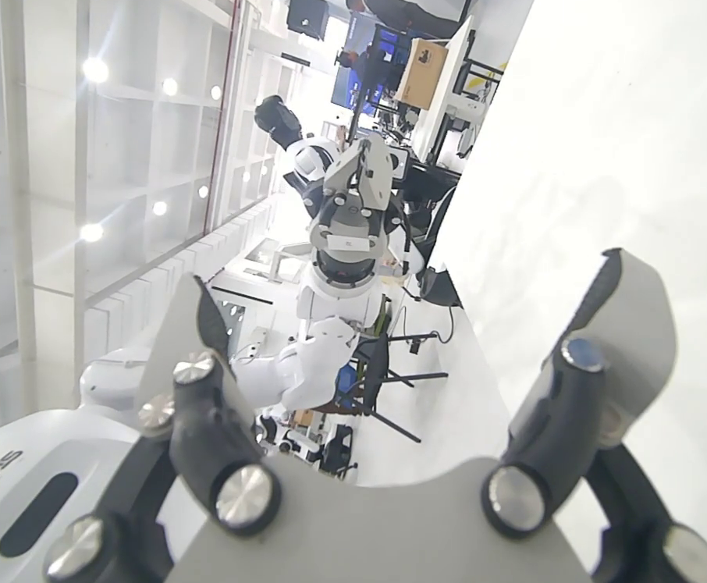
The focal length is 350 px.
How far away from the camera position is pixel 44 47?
10.710 feet

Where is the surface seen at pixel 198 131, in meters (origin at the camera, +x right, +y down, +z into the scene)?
(-2.063, -2.209, 4.903)

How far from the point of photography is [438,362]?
2.50 metres

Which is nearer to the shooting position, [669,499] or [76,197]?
[669,499]

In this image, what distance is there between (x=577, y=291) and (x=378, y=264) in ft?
0.63

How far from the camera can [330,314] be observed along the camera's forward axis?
43.4 cm

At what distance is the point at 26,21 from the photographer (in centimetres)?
317.7

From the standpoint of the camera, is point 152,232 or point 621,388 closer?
point 621,388

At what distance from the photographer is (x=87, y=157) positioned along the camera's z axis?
3920mm

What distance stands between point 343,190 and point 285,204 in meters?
5.97

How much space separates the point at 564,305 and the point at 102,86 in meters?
4.87

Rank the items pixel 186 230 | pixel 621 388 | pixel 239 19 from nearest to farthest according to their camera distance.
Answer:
pixel 621 388 < pixel 239 19 < pixel 186 230

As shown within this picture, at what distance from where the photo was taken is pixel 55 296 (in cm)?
412.8

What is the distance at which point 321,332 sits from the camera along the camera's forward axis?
455mm

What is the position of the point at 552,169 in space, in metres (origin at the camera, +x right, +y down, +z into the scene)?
(0.197, -0.120, 0.304)

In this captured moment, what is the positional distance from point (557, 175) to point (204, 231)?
5.88 meters

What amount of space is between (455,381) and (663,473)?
2.09 meters

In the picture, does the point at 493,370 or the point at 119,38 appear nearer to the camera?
the point at 493,370

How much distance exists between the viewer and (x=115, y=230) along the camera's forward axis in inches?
177.86

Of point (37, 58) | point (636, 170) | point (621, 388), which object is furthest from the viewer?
point (37, 58)

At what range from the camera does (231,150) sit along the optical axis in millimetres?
5250

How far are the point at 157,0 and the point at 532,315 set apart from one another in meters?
5.29

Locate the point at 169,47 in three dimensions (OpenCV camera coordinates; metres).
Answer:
(-2.126, -2.891, 4.187)
